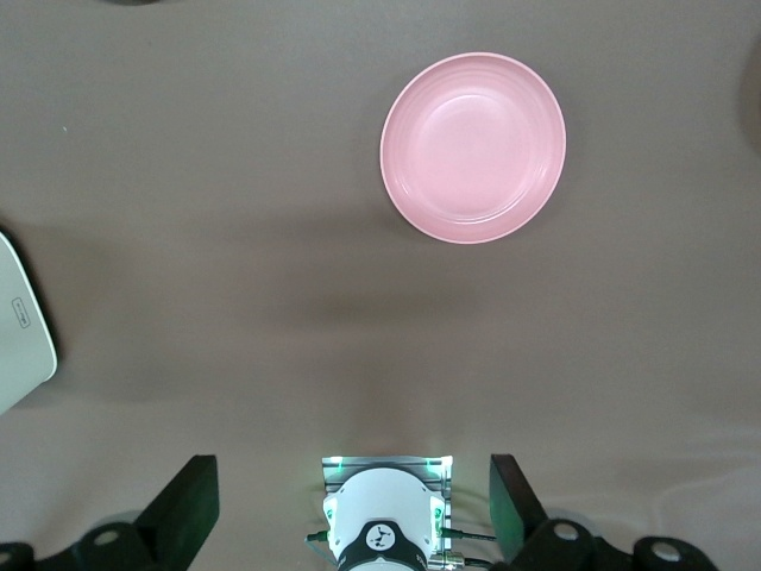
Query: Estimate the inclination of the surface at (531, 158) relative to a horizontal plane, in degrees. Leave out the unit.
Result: 21
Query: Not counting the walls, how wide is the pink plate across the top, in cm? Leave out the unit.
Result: 18.4
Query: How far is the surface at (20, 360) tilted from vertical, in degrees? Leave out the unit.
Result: 5
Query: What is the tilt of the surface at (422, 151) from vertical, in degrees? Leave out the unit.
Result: 84
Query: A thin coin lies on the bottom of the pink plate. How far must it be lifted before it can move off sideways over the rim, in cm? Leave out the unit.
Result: 1.9
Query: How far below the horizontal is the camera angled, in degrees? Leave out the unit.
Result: 68
